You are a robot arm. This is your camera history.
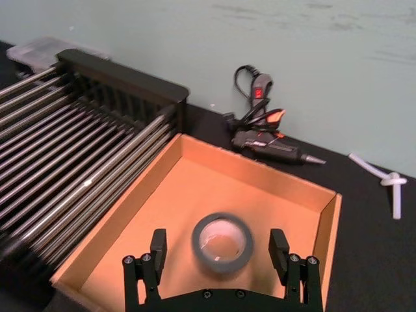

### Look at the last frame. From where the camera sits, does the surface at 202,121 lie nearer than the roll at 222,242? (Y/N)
N

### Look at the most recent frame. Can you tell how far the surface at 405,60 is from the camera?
Approximately 26.2 centimeters.

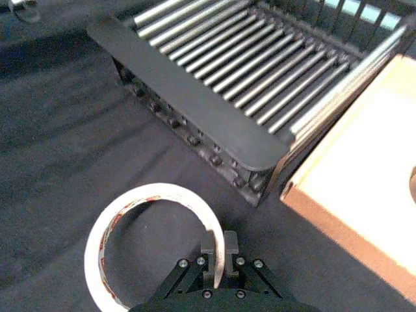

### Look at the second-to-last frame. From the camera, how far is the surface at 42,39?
The depth is 48.3 centimeters.

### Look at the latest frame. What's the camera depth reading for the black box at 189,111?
It's about 17.8 centimeters away.

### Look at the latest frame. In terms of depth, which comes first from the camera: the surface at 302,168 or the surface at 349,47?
The surface at 302,168 is nearer the lens.

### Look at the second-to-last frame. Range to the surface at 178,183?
About 32.0 centimeters.

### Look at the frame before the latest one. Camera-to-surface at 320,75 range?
31.1 centimeters from the camera.

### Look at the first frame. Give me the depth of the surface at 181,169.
About 33.7 centimeters.

